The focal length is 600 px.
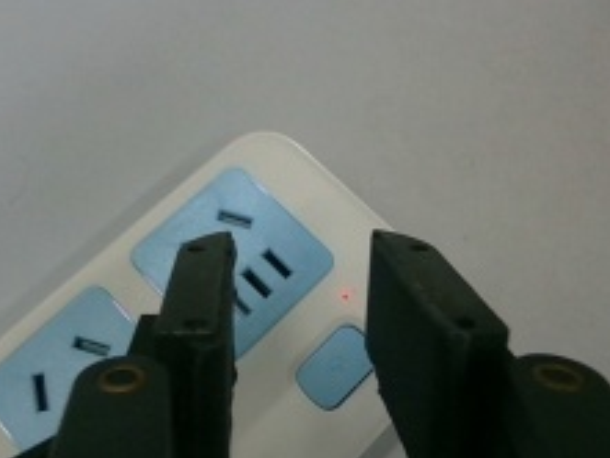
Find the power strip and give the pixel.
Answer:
[78, 360]

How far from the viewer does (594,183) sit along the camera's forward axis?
18.3 centimetres

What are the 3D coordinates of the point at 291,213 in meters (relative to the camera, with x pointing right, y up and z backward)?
(-0.004, 0.003, -0.141)

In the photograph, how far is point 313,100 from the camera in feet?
0.606

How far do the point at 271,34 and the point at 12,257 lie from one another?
10.4 centimetres

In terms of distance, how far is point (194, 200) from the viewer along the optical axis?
14.0 centimetres

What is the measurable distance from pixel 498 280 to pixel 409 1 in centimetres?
9.6

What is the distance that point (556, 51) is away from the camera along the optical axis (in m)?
0.199

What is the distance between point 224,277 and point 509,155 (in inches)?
4.84

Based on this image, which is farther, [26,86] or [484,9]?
[484,9]

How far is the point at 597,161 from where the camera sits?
0.186 metres

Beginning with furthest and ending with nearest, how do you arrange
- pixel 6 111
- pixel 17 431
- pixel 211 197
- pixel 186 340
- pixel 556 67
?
pixel 556 67 → pixel 6 111 → pixel 211 197 → pixel 17 431 → pixel 186 340

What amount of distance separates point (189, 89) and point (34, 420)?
106mm

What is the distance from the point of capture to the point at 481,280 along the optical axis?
16.9 cm

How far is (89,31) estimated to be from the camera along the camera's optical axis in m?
0.186

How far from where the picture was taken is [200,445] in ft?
0.241

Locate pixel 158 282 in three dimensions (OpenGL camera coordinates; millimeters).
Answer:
(-33, -12, -131)

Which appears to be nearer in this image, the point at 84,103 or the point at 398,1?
the point at 84,103
